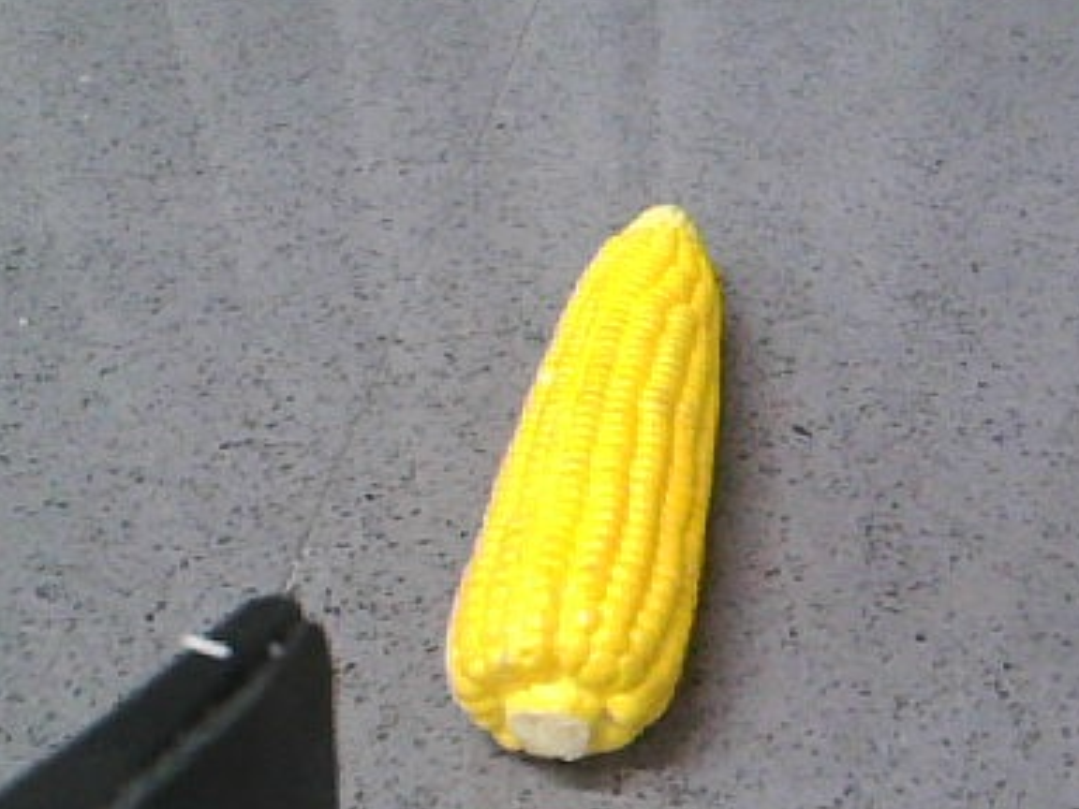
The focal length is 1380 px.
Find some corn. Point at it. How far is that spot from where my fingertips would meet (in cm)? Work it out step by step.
Where the fingertips would meet: at (740, 687), depth ≈ 11.7 cm
Corn: at (574, 613), depth ≈ 27.8 cm
Ahead = object depth − fingertip depth = 27.8 − 11.7 = 16.1 cm
Right of the fingertips ≈ -2.9 cm
Down from the fingertips ≈ 2.9 cm
Total distance = √(ahead² + right² + down²) = √(16.1² + (-2.9)² + 2.9²) = 16.6 cm
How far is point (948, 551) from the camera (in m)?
0.35
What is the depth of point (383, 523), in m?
0.35
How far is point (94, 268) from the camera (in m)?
0.43
